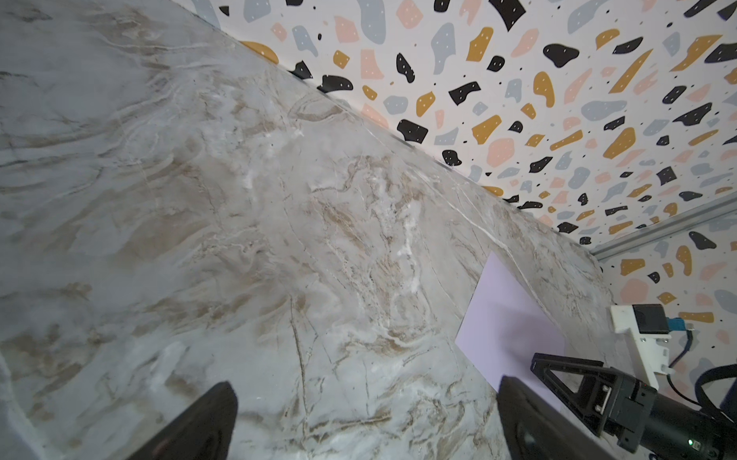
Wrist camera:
<question>Compute the depth of the point at column 423, row 181 in camera coordinates. Tell me briefly.</question>
<answer>Somewhere near 438 millimetres.</answer>
<question>Compute the depth of the point at column 192, row 357 in camera coordinates. Tell me briefly.</question>
<answer>Somewhere near 187 millimetres.</answer>
<question>Compute the depth of the point at column 660, row 435 in camera coordinates. Tell me briefly.</question>
<answer>Somewhere near 258 millimetres.</answer>
<question>Compute the depth of the point at column 68, row 312 in camera coordinates. Tell me briefly.</question>
<answer>Somewhere near 165 millimetres.</answer>
<question>Compute the depth of the point at column 356, row 448 in camera coordinates. Tell me briefly.</question>
<answer>Somewhere near 214 millimetres.</answer>
<question>Compute the depth of the point at column 566, row 396 in camera coordinates. Tell me briefly.</question>
<answer>Somewhere near 297 millimetres.</answer>
<question>Q: distance between the point at column 423, row 181 and the point at column 660, row 435? Tell me briefly.</question>
<answer>Around 380 millimetres.</answer>
<question>What's the as-the-crow-flies distance from the point at column 356, row 448 to the point at column 68, row 312? Tell me briefly.</question>
<answer>Looks like 223 millimetres.</answer>
